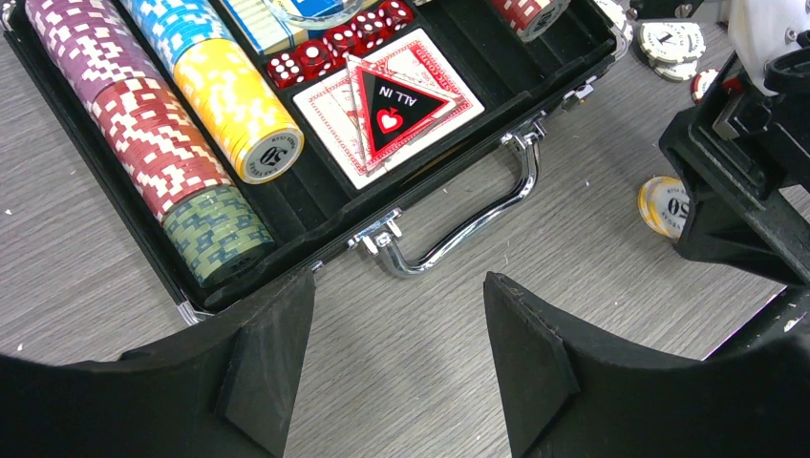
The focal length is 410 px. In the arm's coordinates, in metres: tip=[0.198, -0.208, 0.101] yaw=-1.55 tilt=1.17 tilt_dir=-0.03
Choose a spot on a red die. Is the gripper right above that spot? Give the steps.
Red die: at (285, 71)
Where the gripper would land: (379, 307)
Error right in the picture ≈ -0.057 m
Error up in the picture ≈ 0.126 m
Picture right, in the arm's axes = (cos(yaw), sin(yaw)) = (cos(-1.55), sin(-1.55)) = (0.021, -1.000)
Picture up, in the arm's axes = (-sin(yaw), cos(yaw)) = (1.000, 0.021)
Move = error right × picture right + error up × picture up = -0.057 × (0.021, -1.000) + 0.126 × (1.000, 0.021) = (0.125, 0.060) m
New position = tip + move = (0.198, -0.208) + (0.125, 0.060) = (0.323, -0.148) m
Length of the move = √(0.125² + 0.060²) = 0.139 m
Lined up (within 0.02 m)? 0.139 ≥ 0.02, so no
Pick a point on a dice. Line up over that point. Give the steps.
Dice: at (341, 42)
Where the gripper would land: (379, 307)
Error right in the picture ≈ -0.027 m
Error up in the picture ≈ 0.148 m
Picture right, in the arm's axes = (cos(yaw), sin(yaw)) = (cos(-1.55), sin(-1.55)) = (0.021, -1.000)
Picture up, in the arm's axes = (-sin(yaw), cos(yaw)) = (1.000, 0.021)
Move = error right × picture right + error up × picture up = -0.027 × (0.021, -1.000) + 0.148 × (1.000, 0.021) = (0.147, 0.030) m
New position = tip + move = (0.198, -0.208) + (0.147, 0.030) = (0.345, -0.178) m
Length of the move = √(0.147² + 0.030²) = 0.150 m
Already lined up (within 0.02 m)? 0.150 ≥ 0.02, so no
